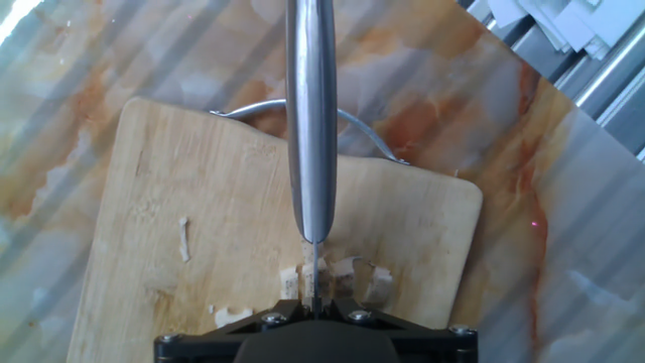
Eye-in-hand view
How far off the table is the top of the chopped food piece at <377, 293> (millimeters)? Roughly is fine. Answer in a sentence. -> The top of the chopped food piece at <377, 293> is 29 mm above the table.
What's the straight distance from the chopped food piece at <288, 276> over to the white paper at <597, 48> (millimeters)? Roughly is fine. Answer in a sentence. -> Taking depth into account, the chopped food piece at <288, 276> and the white paper at <597, 48> are 252 mm apart.
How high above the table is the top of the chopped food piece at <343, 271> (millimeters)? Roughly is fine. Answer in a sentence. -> Measured up from the table, the highest point of the chopped food piece at <343, 271> is at 32 mm.
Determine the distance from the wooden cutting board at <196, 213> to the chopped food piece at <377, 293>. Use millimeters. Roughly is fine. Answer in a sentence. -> The distance from the wooden cutting board at <196, 213> to the chopped food piece at <377, 293> is 126 mm.
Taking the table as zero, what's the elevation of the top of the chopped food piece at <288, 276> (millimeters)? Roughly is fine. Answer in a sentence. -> Measured up from the table, the highest point of the chopped food piece at <288, 276> is at 23 mm.
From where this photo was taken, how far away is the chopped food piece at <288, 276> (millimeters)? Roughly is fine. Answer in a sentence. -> The range from the camera to the chopped food piece at <288, 276> is 293 mm.
